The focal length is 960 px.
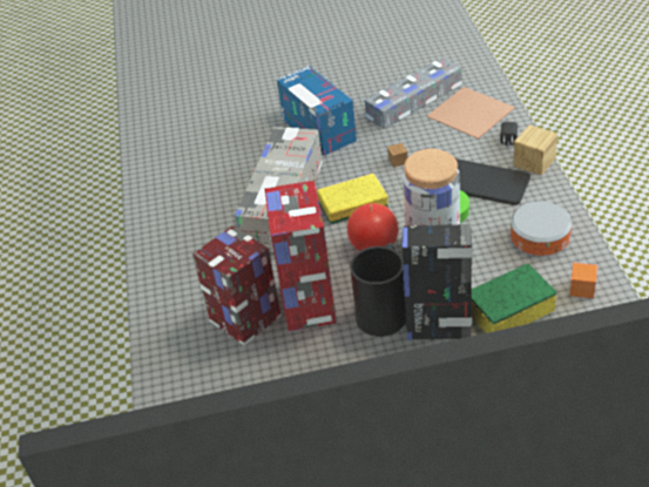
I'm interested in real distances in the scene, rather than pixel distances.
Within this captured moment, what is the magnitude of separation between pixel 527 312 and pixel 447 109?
19.42 inches

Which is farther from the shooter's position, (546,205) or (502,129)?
(502,129)

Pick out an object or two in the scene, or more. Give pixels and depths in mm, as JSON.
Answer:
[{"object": "box", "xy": [317, 108], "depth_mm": 1491}, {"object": "charger", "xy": [508, 133], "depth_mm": 1493}, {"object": "mug", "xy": [380, 298], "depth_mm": 1195}, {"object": "jar", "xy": [431, 189], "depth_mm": 1240}]

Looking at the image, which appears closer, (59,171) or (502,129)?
(502,129)

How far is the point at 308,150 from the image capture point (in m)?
1.441

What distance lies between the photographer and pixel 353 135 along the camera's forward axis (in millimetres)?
1544

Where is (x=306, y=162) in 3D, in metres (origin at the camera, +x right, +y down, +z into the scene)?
(-0.026, -0.120, 1.430)

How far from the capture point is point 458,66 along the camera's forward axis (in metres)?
1.623

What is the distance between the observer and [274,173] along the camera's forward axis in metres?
1.409

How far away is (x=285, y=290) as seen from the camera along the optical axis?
1.213 meters

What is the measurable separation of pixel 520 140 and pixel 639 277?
88.3cm

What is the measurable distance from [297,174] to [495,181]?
0.300 meters

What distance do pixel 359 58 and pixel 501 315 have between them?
0.705 meters

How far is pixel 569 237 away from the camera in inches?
52.11

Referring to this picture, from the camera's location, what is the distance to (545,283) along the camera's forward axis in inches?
48.51

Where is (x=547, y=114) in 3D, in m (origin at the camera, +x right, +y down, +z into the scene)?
(0.629, -0.365, 2.664)

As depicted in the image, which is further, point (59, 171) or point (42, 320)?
point (59, 171)

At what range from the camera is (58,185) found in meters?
2.629
